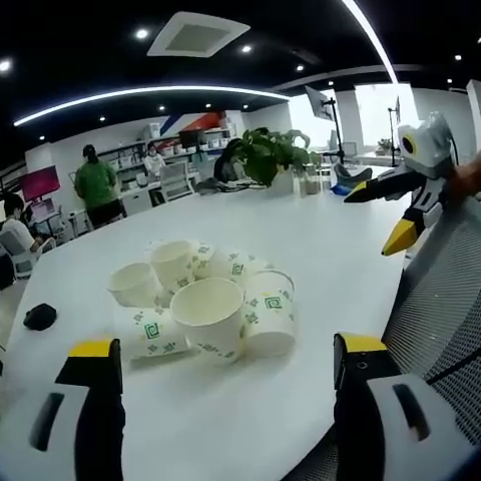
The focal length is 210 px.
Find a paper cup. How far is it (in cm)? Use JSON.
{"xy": [205, 308], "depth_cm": 21.2}
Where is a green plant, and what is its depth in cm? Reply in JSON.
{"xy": [266, 152], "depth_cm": 77.9}
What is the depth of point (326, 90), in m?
4.404
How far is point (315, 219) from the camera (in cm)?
56.5
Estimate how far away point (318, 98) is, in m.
1.737
